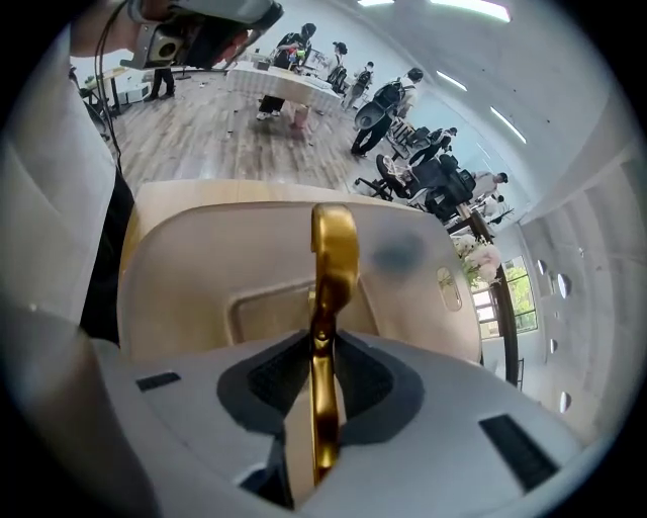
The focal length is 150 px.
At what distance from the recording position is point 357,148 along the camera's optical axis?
2310 millimetres

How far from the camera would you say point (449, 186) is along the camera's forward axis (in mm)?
1624

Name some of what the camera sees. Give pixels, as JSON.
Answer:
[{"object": "hanger", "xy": [332, 254]}]

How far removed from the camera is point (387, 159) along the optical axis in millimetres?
1578

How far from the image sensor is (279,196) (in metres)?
0.39

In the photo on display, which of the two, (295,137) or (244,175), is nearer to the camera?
(244,175)

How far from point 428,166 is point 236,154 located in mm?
2292

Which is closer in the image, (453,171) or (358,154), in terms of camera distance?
(453,171)

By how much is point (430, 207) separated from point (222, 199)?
2635 mm

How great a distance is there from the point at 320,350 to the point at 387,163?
78.70 inches

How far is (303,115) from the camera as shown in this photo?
1839 millimetres

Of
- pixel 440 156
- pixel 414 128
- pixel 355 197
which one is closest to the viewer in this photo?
pixel 355 197

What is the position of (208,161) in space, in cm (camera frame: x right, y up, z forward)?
(-110.9, 92.8, 112.2)

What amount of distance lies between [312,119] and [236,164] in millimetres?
2078

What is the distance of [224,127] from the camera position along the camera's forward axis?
134.8 centimetres

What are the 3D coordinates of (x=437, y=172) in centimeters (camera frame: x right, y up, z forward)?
(143.0, 106.3, 150.2)

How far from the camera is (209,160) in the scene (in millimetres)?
1132

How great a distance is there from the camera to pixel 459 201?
5.306ft
